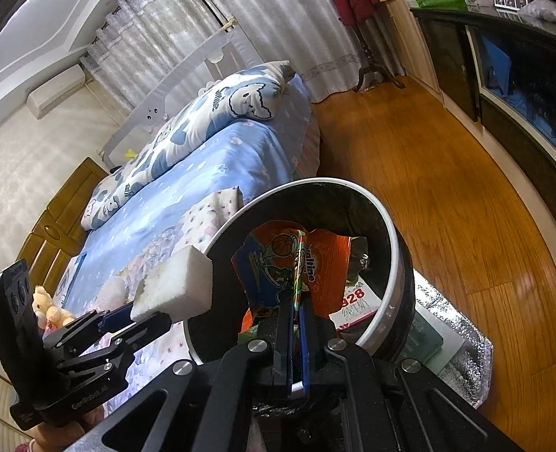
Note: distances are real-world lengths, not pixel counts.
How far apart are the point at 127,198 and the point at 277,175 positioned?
1.131 metres

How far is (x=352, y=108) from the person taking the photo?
164.3cm

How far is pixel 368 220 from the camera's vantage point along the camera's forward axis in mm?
202

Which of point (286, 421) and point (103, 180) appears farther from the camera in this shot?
point (103, 180)

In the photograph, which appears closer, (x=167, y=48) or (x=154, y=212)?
(x=154, y=212)

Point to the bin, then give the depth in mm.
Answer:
[395,256], 134 mm

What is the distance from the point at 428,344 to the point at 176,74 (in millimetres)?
1891

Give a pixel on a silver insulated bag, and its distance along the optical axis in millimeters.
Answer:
(452, 352), 277 millimeters

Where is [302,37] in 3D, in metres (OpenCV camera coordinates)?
(0.185, -1.636, 1.610)

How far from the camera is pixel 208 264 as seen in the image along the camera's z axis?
181 millimetres

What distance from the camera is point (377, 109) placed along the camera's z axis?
1.455 m

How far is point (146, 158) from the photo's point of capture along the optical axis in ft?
4.203

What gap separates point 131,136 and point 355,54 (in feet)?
6.888

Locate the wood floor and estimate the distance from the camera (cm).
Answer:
(464, 185), 74.2 cm

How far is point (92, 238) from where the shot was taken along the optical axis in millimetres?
1575

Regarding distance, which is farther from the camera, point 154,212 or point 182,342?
point 154,212

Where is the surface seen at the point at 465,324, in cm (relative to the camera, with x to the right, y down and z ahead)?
(35.5, 18.4, 32.7)

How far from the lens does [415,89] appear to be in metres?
1.367

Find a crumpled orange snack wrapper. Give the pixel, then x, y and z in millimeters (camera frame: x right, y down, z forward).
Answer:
(287,264), at (5, 21, 133)

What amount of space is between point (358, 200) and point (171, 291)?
0.166 m

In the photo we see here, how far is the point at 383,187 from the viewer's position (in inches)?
39.17
